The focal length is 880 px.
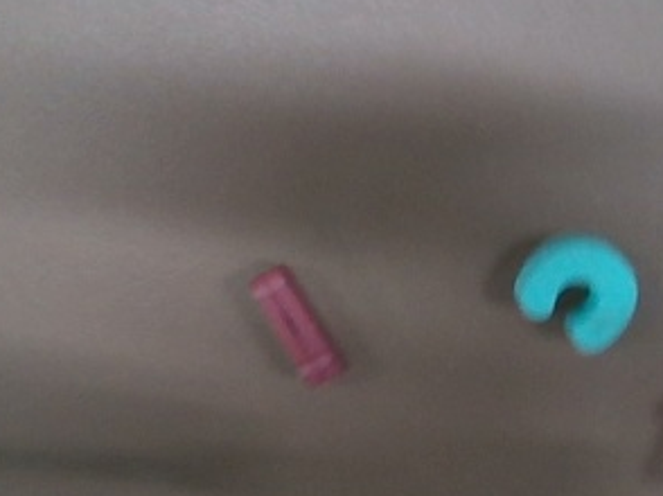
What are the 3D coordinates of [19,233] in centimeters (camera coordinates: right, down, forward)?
(-6.8, -0.3, 19.1)

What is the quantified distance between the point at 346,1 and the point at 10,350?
10.8 centimetres

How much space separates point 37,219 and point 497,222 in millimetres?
100

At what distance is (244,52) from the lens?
180 millimetres

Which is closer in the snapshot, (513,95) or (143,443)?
(513,95)

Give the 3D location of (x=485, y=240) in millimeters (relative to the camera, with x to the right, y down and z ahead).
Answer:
(34, -2, 191)

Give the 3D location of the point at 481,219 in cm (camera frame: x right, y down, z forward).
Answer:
(3.3, -0.6, 19.0)

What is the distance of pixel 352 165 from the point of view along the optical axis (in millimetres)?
187

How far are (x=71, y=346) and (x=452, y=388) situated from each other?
3.45 inches

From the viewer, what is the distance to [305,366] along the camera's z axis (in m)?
0.192

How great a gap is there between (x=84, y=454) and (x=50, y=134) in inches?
2.99

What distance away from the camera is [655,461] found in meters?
0.206

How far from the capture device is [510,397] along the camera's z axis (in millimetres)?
202

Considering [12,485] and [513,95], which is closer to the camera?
[513,95]

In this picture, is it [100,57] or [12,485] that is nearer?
[100,57]

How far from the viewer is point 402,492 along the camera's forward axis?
0.685 ft

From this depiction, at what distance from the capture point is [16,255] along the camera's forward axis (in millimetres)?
193

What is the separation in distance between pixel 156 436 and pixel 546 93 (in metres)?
0.117

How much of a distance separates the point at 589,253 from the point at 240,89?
0.267ft

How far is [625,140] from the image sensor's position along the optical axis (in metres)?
0.185

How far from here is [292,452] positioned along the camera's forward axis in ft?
0.676
